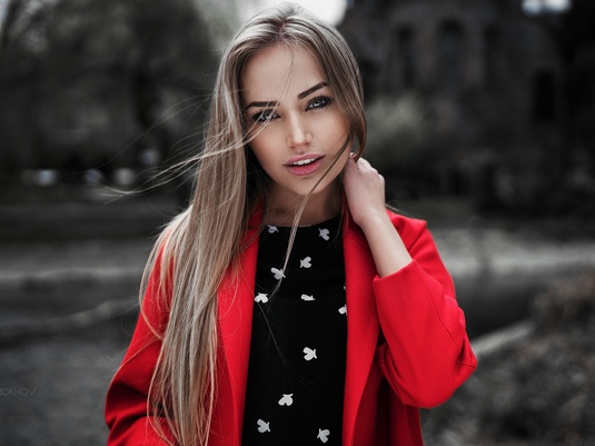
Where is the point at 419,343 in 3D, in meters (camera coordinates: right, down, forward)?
(0.26, 0.26, 1.28)

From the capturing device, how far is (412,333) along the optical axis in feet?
4.19

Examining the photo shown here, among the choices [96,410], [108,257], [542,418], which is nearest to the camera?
[542,418]

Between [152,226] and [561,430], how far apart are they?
11.4 m

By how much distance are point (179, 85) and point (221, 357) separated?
10.7 meters

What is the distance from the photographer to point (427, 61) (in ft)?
77.1

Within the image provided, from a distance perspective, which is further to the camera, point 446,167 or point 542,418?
point 446,167

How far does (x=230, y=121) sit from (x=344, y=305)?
1.71 feet

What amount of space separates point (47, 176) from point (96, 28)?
2314 centimetres

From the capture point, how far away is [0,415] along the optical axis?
371cm

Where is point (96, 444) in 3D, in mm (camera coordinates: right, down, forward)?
(-1147, 1261, 3410)

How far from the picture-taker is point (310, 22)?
55.9 inches

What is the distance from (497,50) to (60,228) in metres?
19.2

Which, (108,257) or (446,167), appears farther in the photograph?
(446,167)

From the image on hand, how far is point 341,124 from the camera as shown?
1.43 metres

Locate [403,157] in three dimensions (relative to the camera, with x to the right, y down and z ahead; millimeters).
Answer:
(3434, -2133, 19437)

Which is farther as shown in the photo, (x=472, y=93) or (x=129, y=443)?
(x=472, y=93)

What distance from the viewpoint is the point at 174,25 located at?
11.2 m

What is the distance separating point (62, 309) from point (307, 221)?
216 inches

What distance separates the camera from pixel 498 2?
24.3 m

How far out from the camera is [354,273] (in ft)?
4.68

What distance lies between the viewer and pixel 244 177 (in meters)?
1.45

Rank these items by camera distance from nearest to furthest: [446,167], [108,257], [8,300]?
1. [8,300]
2. [108,257]
3. [446,167]
